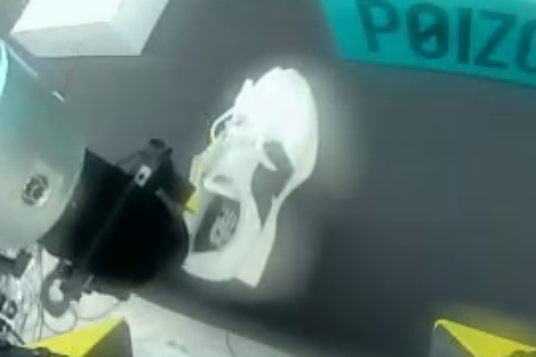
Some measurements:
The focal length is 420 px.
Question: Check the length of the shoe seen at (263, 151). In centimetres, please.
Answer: 27.8

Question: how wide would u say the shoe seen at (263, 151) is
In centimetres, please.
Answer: 11.8

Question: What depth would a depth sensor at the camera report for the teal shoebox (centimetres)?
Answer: 43.3

